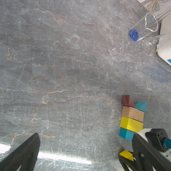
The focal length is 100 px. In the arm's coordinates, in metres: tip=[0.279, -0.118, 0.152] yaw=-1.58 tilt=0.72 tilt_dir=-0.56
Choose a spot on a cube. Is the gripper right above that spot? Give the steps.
Cube: pixel (127, 155)
Spot straight below the gripper: (59, 115)
Offset right in the picture ~ 0.178 m
Offset up in the picture ~ -0.106 m
Picture right, in the arm's axes = (cos(yaw), sin(yaw)) = (cos(-1.58), sin(-1.58)) = (-0.009, -1.000)
Picture up, in the arm's axes = (-sin(yaw), cos(yaw)) = (1.000, -0.009)
Move = offset right * picture right + offset up * picture up = 0.178 * (-0.009, -1.000) + (-0.106) * (1.000, -0.009) = (-0.108, -0.177) m
New position = tip + move = (0.279, -0.118) + (-0.108, -0.177) = (0.171, -0.295) m
Distance to move = sqrt((-0.108)**2 + (-0.177)**2) = 0.207 m
Lined up (within 0.02 m)? 0.207 >= 0.02, so no
